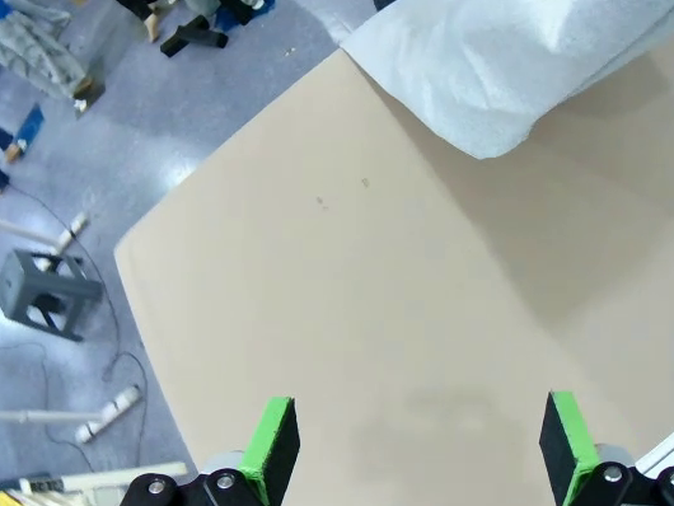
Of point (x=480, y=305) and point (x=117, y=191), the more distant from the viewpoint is point (x=117, y=191).
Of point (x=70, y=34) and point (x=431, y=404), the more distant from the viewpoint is point (x=70, y=34).
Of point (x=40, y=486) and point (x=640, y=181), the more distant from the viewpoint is point (x=40, y=486).
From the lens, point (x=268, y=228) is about 545 millimetres away.
